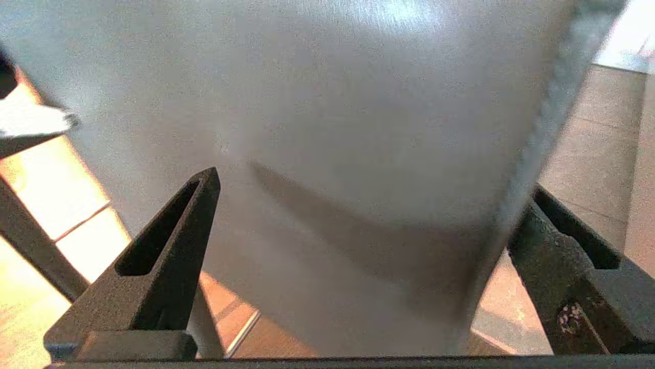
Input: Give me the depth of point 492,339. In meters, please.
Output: I'd say 0.730 meters.
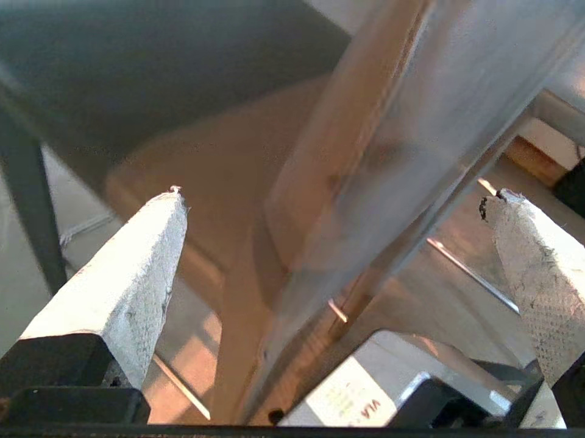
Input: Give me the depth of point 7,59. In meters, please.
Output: I'd say 0.340 meters.
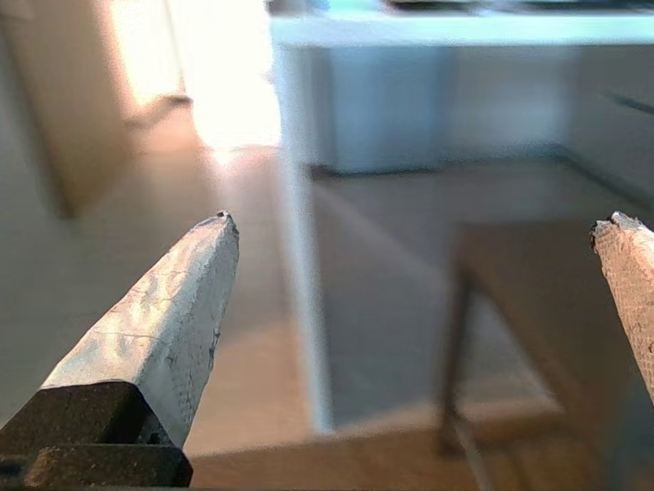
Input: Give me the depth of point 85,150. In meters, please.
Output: I'd say 2.244 meters.
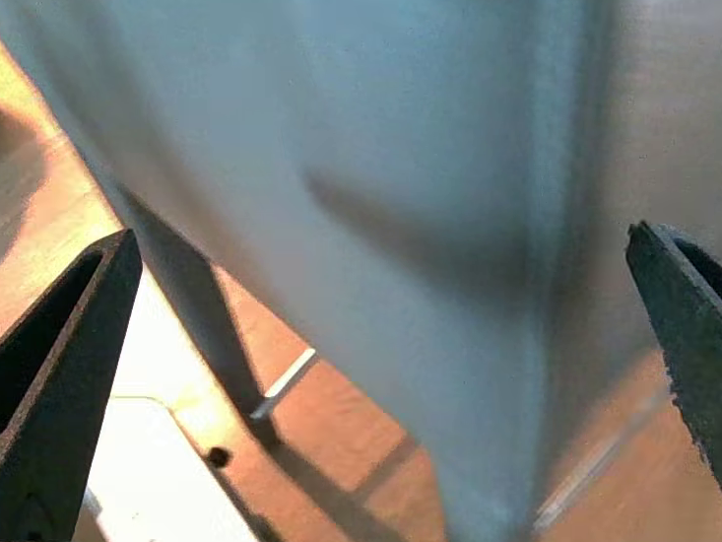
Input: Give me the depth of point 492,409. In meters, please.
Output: I'd say 0.187 meters.
